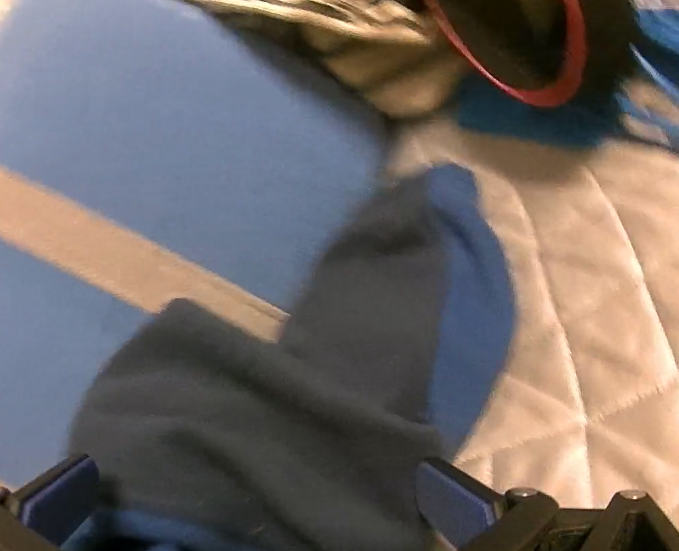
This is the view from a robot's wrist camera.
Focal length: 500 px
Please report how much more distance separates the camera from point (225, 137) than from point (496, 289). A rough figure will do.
Point (225, 137) sits 10 centimeters further back.
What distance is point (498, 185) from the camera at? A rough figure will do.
Looks like 28 centimeters.
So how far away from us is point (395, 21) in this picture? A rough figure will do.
28 centimeters from the camera.
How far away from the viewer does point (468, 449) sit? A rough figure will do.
The camera is 21 centimeters from point (468, 449).
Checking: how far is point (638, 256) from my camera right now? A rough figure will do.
I'd say 19 centimeters.
